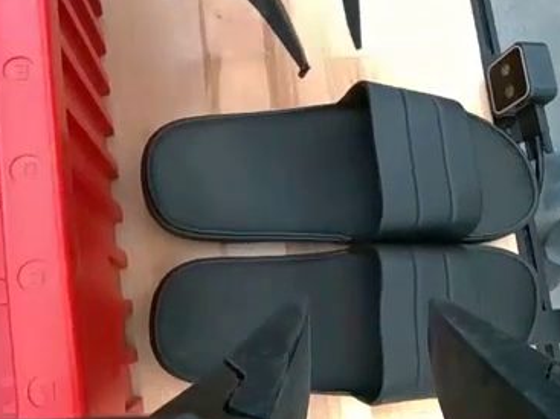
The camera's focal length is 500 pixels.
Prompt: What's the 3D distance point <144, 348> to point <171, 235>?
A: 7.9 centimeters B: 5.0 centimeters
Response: A

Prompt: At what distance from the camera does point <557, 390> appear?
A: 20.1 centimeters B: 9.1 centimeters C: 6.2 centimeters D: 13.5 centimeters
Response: C

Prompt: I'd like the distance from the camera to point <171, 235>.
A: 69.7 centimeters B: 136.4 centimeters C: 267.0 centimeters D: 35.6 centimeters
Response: D

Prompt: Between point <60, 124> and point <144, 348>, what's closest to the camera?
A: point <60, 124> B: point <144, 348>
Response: A

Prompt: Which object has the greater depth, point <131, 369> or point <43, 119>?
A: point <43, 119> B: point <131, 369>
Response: B

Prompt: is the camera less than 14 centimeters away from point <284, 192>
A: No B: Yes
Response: A

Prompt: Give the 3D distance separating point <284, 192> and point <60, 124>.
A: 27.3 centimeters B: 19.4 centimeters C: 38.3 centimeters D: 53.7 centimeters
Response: B

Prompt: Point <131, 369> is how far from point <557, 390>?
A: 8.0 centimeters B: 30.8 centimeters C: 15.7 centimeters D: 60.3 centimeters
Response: B

